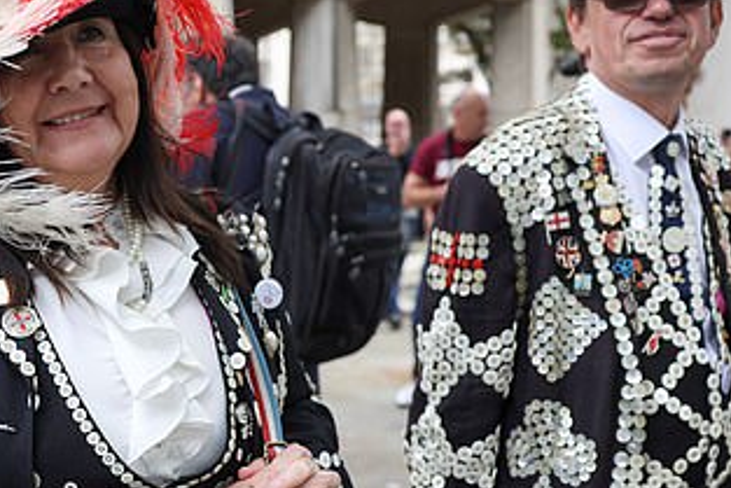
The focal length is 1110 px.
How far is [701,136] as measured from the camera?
2401 millimetres

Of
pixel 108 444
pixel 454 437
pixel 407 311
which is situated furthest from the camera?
pixel 407 311

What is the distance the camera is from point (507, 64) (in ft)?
57.7

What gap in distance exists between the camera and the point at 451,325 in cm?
206

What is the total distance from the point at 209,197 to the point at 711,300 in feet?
3.22

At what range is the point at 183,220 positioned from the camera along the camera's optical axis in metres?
1.64

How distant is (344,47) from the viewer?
648 inches

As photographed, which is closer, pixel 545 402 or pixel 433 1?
pixel 545 402

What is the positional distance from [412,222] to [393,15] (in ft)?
20.5

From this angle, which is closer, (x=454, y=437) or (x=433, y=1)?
(x=454, y=437)

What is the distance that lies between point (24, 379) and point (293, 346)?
19.3 inches

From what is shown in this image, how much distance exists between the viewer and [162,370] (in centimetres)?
141

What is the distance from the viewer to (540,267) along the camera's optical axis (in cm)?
207

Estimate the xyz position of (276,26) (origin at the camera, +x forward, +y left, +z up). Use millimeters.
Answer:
(20032, 1609, 3901)

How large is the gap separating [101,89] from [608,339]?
103 cm

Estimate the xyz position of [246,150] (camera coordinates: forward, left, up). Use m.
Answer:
(3.78, 0.41, 0.32)

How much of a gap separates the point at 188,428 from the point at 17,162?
1.39 feet

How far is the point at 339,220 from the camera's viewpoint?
3.71 metres

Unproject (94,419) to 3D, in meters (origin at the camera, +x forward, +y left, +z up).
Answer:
(1.38, 0.35, -0.22)

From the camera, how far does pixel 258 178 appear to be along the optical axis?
379 centimetres

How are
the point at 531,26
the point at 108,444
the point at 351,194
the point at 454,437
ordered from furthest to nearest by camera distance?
the point at 531,26 → the point at 351,194 → the point at 454,437 → the point at 108,444

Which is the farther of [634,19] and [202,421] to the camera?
[634,19]

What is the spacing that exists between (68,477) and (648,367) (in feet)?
3.61
